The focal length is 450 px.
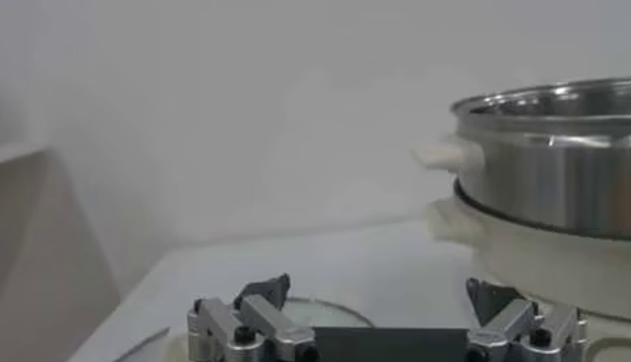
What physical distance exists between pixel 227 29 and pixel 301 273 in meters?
0.38

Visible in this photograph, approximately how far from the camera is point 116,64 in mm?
716

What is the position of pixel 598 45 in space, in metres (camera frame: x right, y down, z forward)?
(0.442, -0.211, 0.657)

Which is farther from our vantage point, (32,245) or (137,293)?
(32,245)

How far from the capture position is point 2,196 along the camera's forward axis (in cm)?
78.5

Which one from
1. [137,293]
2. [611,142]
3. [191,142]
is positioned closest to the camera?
[611,142]

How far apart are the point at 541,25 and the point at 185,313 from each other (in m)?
0.65

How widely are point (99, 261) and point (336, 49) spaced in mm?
538

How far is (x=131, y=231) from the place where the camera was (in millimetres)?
790

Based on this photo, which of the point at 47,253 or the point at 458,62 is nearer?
the point at 458,62

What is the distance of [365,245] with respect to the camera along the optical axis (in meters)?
0.69

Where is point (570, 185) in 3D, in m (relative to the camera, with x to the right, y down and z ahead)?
(0.157, 0.003, 0.263)

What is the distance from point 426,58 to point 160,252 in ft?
1.79

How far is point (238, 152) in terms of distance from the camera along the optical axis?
2.434 feet

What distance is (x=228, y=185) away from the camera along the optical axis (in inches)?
29.82

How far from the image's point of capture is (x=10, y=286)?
2.707ft

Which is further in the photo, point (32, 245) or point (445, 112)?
point (32, 245)

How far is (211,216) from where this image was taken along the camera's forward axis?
775 millimetres

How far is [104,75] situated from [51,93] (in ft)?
0.30

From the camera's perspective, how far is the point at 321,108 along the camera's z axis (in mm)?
715

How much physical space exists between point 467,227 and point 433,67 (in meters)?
0.40

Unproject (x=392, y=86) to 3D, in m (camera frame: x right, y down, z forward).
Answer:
(0.122, -0.147, 0.699)

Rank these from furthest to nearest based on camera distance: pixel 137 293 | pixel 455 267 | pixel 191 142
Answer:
pixel 191 142
pixel 137 293
pixel 455 267
